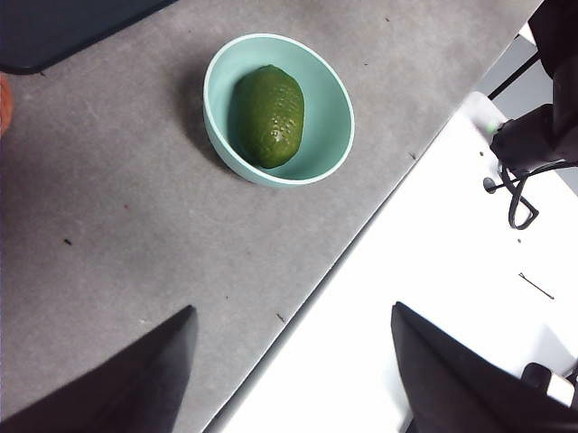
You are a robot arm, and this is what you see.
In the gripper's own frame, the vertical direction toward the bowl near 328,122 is up.
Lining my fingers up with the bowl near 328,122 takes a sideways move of 2.6 cm to the right.
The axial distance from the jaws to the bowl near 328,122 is 24.3 cm.
